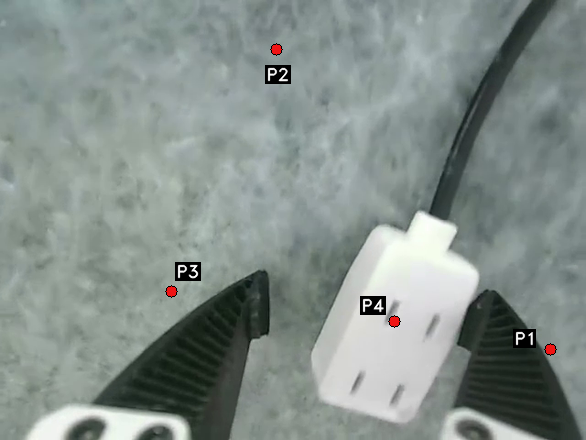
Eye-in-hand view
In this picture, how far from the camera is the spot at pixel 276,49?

10.6 cm.

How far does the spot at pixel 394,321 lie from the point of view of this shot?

11.1 cm.

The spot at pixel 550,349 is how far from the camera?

14.1 cm.

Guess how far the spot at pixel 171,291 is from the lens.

12.6 cm.

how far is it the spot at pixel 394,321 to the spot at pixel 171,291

6.7 cm.

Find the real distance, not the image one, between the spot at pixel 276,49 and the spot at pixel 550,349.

13.1 cm.

